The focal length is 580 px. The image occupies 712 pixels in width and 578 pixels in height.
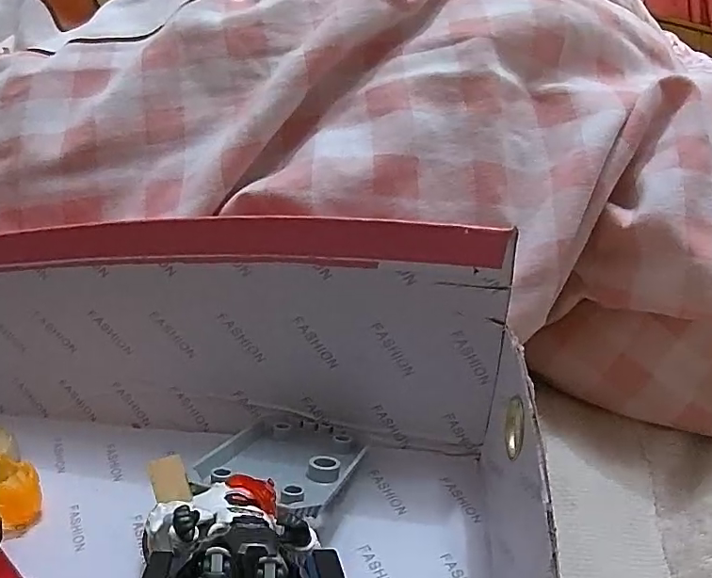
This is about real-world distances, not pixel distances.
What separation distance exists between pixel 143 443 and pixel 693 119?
0.263 meters

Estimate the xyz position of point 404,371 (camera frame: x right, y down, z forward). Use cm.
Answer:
(1.7, 2.8, 19.8)

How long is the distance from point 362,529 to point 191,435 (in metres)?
0.083

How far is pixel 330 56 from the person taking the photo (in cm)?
21.7

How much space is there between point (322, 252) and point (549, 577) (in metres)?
0.115

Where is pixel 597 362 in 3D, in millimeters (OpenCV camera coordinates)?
(103, 26, 230)

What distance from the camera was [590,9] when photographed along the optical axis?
0.769 feet

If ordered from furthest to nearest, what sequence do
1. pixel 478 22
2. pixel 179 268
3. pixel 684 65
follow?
pixel 684 65, pixel 478 22, pixel 179 268

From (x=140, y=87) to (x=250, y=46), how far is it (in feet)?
0.159

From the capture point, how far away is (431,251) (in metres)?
0.176

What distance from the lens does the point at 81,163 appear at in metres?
0.219

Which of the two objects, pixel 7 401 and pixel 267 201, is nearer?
pixel 267 201

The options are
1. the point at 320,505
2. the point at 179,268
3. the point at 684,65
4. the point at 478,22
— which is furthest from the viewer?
the point at 684,65

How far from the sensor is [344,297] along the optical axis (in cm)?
18.8

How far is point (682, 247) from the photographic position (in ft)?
0.615

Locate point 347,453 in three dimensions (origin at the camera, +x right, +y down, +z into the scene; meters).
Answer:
(-0.002, 0.058, 0.201)

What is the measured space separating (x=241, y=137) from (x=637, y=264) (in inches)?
6.04

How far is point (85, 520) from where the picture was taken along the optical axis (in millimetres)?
176

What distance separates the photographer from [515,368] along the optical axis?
0.560 feet

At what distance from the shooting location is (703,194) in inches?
7.54

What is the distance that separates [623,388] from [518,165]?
101 millimetres

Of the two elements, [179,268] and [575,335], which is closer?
[179,268]

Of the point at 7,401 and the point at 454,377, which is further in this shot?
the point at 7,401
